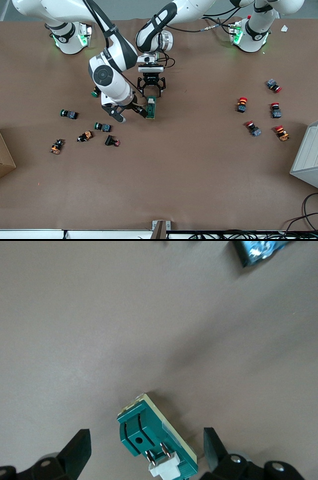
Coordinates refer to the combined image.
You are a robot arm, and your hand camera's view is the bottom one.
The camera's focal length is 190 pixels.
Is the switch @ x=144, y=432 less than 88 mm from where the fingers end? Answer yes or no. yes
